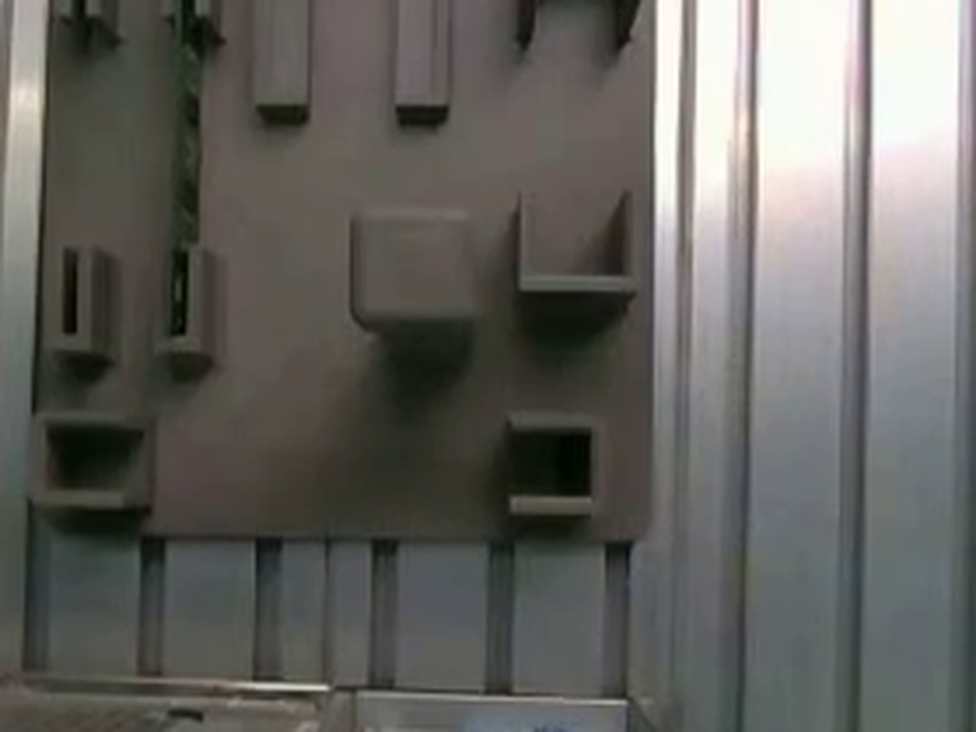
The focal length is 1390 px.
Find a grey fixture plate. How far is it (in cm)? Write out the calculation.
Position in the image: (421, 85)
Endpoints: (43, 220), (652, 220)
Size in pixels = 652 - 43 = 609 px
Actual size ≈ 20.5 cm
Depth = focal length × actual size / size in pixels = 1390 × 20.5 / 609 = 46.8 cm
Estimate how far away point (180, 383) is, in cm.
46.6
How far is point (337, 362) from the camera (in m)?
0.467
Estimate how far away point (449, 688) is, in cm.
47.3
